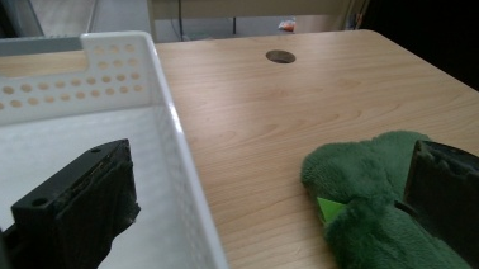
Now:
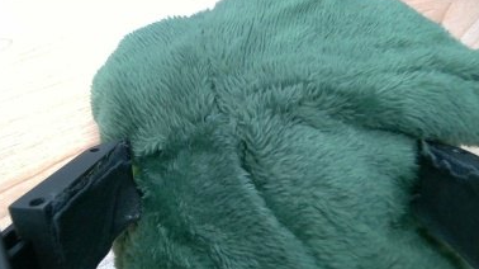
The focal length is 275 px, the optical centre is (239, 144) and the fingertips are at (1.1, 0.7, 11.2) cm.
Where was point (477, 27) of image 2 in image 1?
out of view
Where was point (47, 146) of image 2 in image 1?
[268, 193]
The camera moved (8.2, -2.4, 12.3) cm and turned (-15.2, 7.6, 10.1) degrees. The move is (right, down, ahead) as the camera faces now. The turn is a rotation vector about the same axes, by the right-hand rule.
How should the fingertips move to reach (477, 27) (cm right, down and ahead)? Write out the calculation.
In image 1: out of view, so can't triangulate
Depth ≈ 19.8 cm
Right of the camera ≈ 17.3 cm
Down from the camera ≈ -8.5 cm
Offset = (right, down, depth) − fingertips = (17.3, -8.5, 19.8) − (1.1, 0.7, 11.2) = (16.2, -9.2, 8.6) cm
Between the fingers? no
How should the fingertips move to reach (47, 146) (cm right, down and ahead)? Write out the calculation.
In image 1: (268, 193)
Lens distortion: small
With the camera's turn undone = (268, 193) rotated by (15.2, -7.6, -10.1) degrees = (233, 117)
Disparity in x = 233 − 47 = 186 px
Pixels from centre = 233 − 239 = -6 px
Depth = (focal length × move right − pixels from centre × move ahead) ÷ disparity = (275 × 8.2 − (-6) × 12.3) ÷ 186 = (2255 − (-73.8)) ÷ 186 = 2328.8 ÷ 186 = 12.5 cm
Right of the camera = (x − centre x) × depth ÷ focal length = (47 − 239) × 12.5 ÷ 275 = -8.7 cm
Down from the camera = (y − centre y) × depth ÷ focal length = (146 − 144) × 12.5 ÷ 275 = 0.1 cm
Offset = (right, down, depth) − fingertips = (-8.7, 0.1, 12.5) − (1.1, 0.7, 11.2) = (-9.8, -0.6, 1.3) cm
Between the fingers? no
